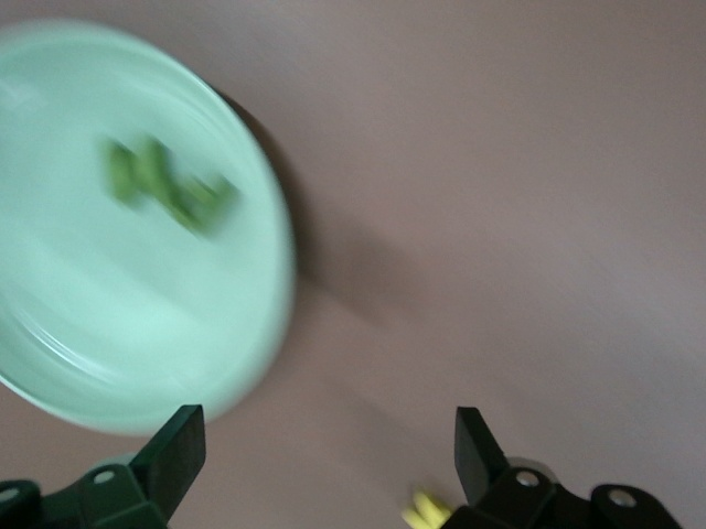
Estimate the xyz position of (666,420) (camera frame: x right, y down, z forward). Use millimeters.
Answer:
(163, 80, 223)

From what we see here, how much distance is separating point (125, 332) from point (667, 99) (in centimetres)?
29.9

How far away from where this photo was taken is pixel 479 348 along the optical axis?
22.7 cm

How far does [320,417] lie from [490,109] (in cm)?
18.7

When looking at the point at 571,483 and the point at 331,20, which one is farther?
the point at 571,483

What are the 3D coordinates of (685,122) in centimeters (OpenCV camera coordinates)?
(14.9, -6.6, 19.2)

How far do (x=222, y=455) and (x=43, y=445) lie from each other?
0.405 feet

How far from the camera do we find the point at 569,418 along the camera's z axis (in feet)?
0.75

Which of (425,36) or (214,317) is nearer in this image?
(425,36)

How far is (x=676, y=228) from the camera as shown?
20.2 cm

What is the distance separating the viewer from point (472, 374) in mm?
230

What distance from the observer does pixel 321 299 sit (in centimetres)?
23.1

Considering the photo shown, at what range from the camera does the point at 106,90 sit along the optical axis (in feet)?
0.69

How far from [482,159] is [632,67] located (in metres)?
0.07

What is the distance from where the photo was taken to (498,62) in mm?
196

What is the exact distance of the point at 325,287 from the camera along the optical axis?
0.23m
